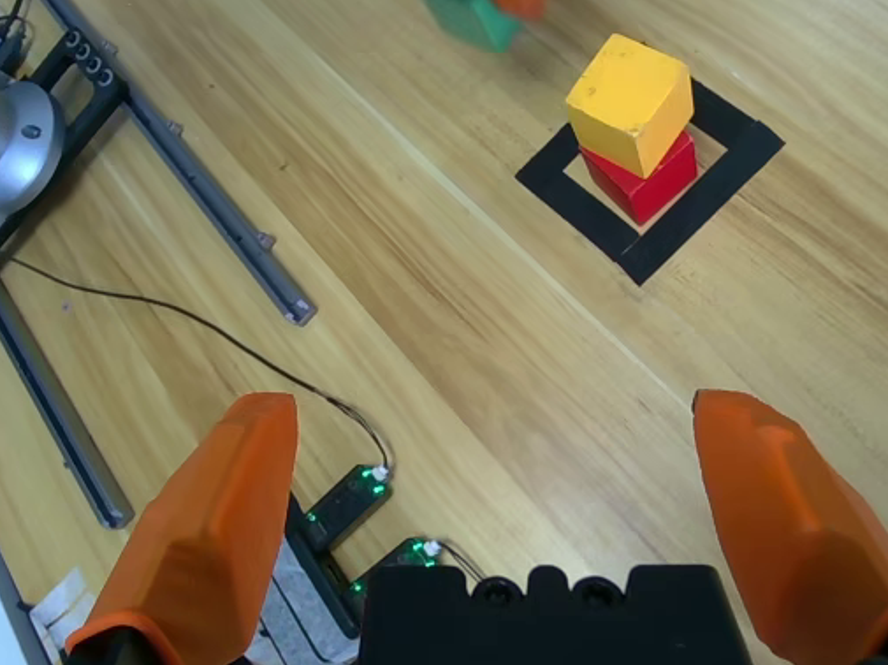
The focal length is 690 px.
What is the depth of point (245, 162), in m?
0.480
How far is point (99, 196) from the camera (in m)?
0.528
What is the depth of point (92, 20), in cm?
57.1
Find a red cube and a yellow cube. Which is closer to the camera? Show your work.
Red cube: pixel (642, 196), depth ≈ 34.5 cm
Yellow cube: pixel (632, 99), depth ≈ 29.8 cm
Depths: 29.8 < 34.5
Closer to the camera: yellow cube
